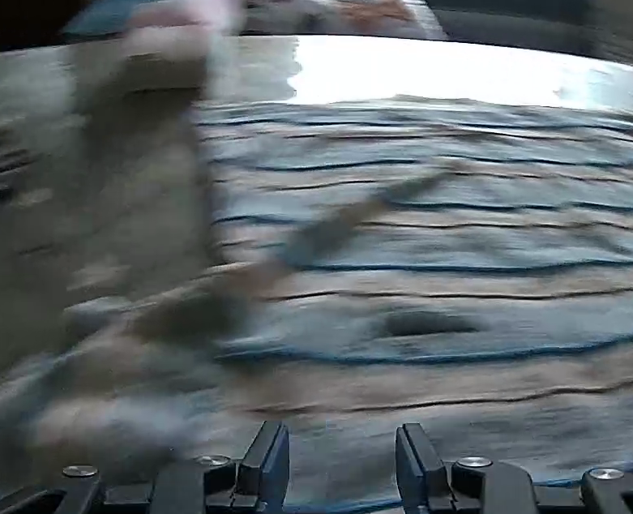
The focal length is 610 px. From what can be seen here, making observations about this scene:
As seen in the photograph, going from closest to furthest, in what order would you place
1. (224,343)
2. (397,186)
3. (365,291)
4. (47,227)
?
(224,343) < (365,291) < (47,227) < (397,186)

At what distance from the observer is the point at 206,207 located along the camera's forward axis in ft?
1.134

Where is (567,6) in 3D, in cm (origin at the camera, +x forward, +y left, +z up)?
(187.7, -87.4, 89.9)

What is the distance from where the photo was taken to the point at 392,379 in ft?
0.761

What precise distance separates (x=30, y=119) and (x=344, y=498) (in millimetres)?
415

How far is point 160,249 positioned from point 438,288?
0.144 m

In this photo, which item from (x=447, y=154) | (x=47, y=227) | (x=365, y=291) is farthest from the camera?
(x=447, y=154)

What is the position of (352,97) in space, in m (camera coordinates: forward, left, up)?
(0.503, -0.030, 0.136)

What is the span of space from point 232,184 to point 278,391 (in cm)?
16.4

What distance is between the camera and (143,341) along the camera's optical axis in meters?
0.233

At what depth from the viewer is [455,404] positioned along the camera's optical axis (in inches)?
8.73

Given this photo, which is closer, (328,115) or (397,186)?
(397,186)

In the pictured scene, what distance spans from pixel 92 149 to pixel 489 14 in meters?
1.816

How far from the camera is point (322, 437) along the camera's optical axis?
0.676 feet

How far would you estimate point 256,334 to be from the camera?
0.244 m

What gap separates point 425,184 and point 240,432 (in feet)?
0.727

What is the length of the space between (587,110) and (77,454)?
52.2 cm

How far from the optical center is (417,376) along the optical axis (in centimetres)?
23.4

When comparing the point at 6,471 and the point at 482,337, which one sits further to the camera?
the point at 482,337

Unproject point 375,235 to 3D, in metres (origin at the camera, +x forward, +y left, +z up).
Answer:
(0.324, -0.032, 0.012)

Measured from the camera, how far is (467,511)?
9.3 centimetres

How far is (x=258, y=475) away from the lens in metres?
0.107

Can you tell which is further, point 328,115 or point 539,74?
point 539,74
